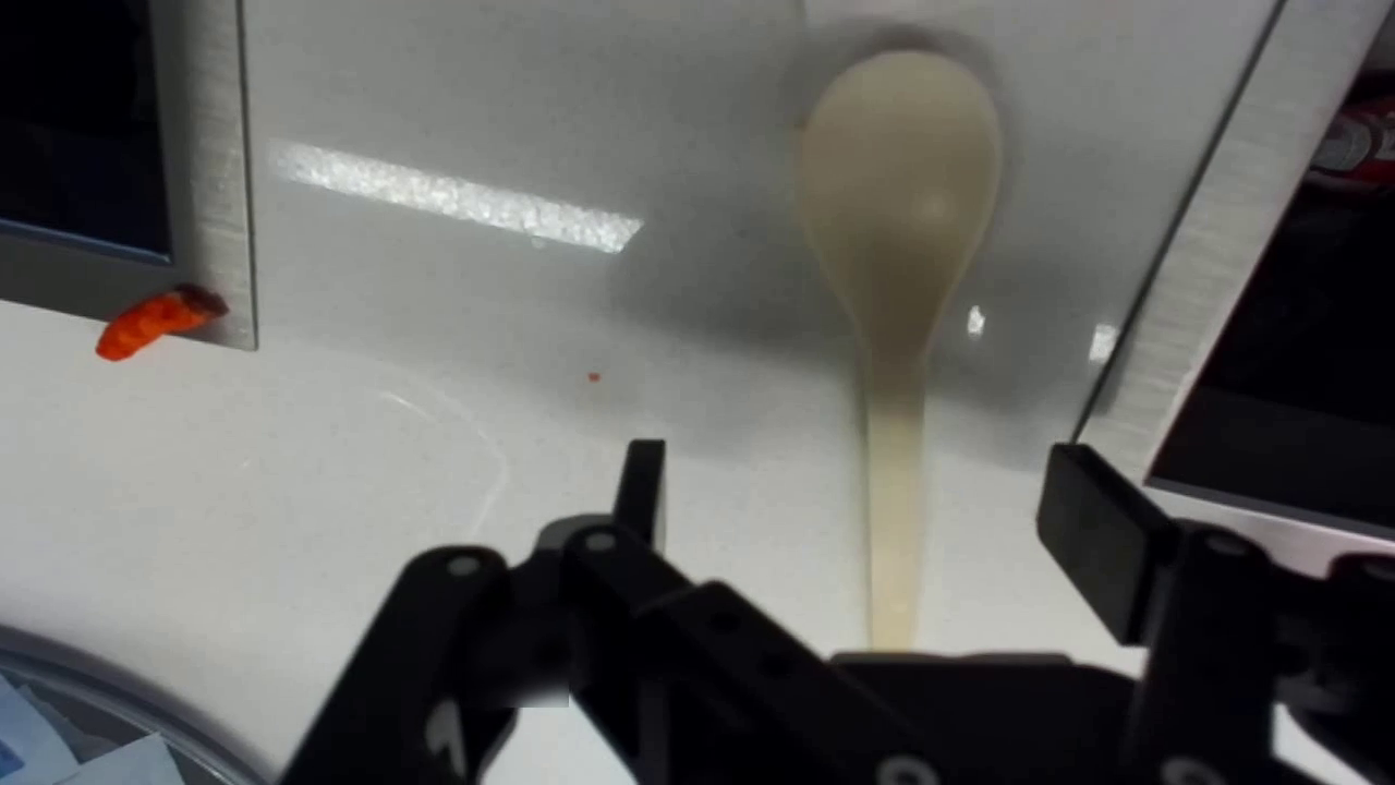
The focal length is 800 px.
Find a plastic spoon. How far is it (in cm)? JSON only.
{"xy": [904, 164], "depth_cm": 14.5}
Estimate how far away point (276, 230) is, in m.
0.167
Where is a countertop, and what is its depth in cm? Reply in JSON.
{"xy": [219, 481], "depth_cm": 19.5}
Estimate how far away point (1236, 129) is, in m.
0.144
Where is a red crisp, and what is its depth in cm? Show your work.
Position in the image: (161, 319)
Endpoints: (96, 345), (216, 295)
Span in the image = sqrt((216 - 96)^2 + (345 - 295)^2) = 130 px
Physical span: about 2.7 cm
Distance = focal length * physical span / span in the image = 800 * 2.7 / 130 = 16.6 cm
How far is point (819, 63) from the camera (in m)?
0.144
